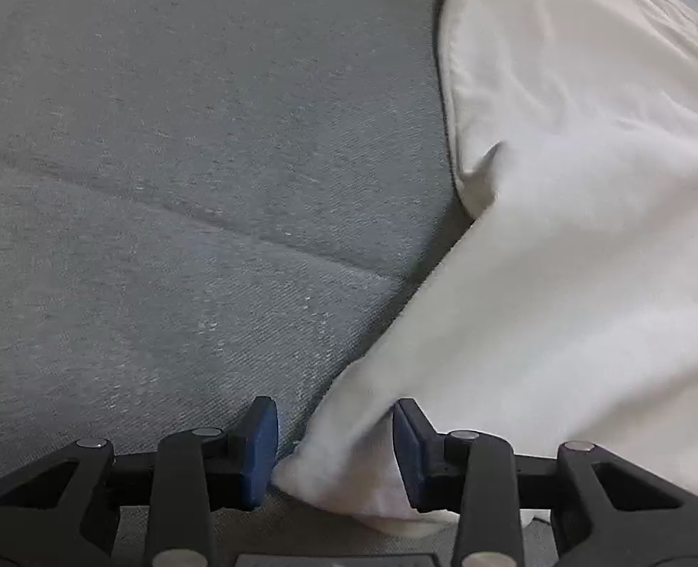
Which object, the spot at pixel (586,209) or the spot at pixel (289,428), has more distance to the camera? Answer in JSON.
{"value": "spot at pixel (586,209)"}

Which object, the spot at pixel (197,250) or the spot at pixel (146,473), has more distance to the camera? Answer in JSON.
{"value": "spot at pixel (197,250)"}

Which object, the spot at pixel (477,162) or the spot at pixel (9,270), has more distance to the camera? Answer in JSON.
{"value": "spot at pixel (477,162)"}

How far is the spot at pixel (211,105) from where the picture was taken? Measure in cm. Answer in JSON.
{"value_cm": 19.3}

